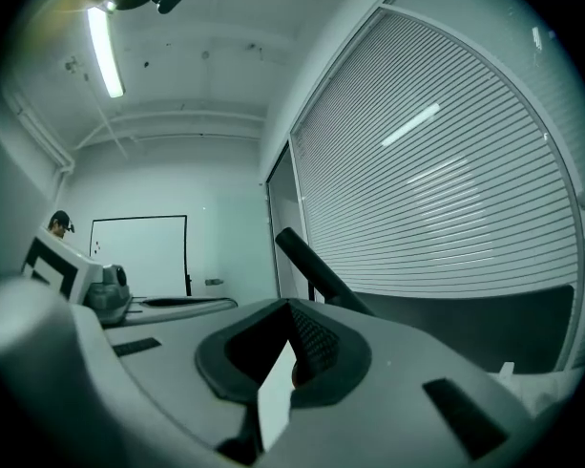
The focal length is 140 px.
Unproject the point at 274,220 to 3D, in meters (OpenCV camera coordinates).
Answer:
(-0.239, -0.182, 1.874)

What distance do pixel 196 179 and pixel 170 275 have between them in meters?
1.35

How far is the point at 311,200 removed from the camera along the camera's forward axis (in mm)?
969

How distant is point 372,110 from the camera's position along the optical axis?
1.547 ft

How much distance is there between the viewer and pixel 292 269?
2.03 meters

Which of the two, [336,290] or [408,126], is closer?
[336,290]

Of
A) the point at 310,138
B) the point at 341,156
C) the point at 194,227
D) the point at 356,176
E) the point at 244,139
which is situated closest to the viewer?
the point at 356,176

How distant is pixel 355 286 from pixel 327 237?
1.045 feet

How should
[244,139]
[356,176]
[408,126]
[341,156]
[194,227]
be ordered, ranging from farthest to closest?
1. [244,139]
2. [194,227]
3. [341,156]
4. [356,176]
5. [408,126]

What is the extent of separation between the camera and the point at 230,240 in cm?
168.7

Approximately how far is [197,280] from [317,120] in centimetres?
194.0

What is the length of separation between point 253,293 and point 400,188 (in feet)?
5.60

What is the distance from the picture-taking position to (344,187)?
697 mm

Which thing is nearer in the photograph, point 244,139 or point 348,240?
point 348,240

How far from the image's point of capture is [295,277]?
2042mm

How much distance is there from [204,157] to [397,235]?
8.039ft

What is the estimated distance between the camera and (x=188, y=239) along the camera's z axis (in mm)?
1528

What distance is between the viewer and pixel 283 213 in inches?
78.27

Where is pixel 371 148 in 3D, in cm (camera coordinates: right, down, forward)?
(34.4, -37.1, 52.4)

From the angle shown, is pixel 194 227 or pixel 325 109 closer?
pixel 325 109

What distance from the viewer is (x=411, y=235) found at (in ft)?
1.38

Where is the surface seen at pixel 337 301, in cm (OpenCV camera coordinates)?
(7.0, 10.5, 20.8)

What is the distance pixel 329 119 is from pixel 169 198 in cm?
203.7
